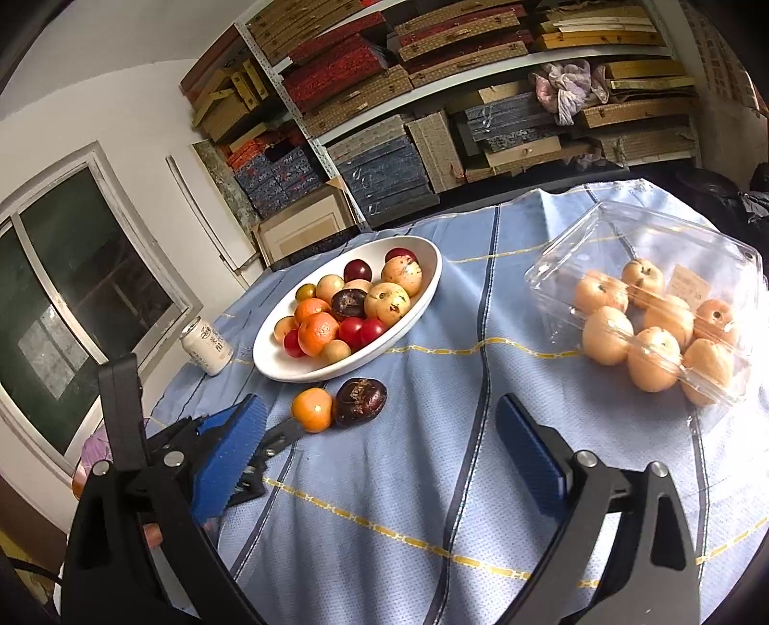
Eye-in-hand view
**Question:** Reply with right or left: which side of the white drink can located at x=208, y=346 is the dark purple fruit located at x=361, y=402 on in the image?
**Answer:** right

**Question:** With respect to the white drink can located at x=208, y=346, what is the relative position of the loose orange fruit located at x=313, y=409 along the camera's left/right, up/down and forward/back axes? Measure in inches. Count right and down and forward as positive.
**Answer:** 9, 1, -7

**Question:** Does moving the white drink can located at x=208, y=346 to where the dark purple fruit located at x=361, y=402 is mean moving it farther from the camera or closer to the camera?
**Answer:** closer

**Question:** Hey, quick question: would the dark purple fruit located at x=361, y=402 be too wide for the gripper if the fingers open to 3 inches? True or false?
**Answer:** false

